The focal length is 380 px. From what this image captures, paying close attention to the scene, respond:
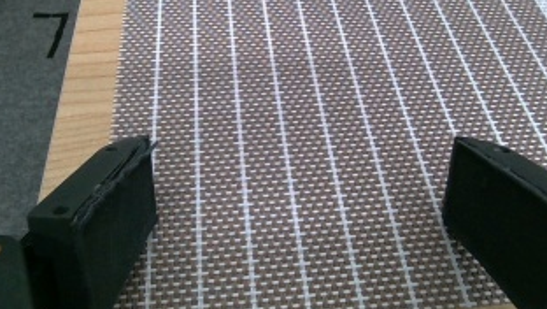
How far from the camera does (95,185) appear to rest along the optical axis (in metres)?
0.068

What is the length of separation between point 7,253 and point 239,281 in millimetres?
51

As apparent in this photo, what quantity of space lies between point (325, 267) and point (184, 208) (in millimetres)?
40

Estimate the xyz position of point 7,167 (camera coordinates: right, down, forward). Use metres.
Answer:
(-0.543, 0.027, 0.764)

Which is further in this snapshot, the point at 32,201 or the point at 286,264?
the point at 32,201

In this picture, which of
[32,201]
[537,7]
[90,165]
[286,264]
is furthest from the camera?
[32,201]

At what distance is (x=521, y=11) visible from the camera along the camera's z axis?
138 mm

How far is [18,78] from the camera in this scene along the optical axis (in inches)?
34.08

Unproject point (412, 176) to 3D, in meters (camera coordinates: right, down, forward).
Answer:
(0.039, 0.006, 0.108)

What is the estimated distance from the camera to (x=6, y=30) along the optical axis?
3.052 feet

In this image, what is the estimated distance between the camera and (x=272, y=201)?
104 mm

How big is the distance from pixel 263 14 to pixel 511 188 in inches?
3.83

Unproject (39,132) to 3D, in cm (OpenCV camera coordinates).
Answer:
(-50.4, -4.7, 80.3)

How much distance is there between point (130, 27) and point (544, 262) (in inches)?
5.20

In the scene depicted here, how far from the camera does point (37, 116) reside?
821mm

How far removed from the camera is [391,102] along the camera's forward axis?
11.9 cm

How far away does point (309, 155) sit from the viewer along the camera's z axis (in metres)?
0.110

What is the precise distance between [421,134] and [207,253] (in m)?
0.070

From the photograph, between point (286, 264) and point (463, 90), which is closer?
point (286, 264)

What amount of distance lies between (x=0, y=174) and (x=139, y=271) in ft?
2.753

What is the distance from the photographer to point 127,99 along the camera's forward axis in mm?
118

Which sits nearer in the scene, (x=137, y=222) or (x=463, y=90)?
(x=137, y=222)

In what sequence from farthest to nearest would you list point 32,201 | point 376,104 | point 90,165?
1. point 32,201
2. point 376,104
3. point 90,165
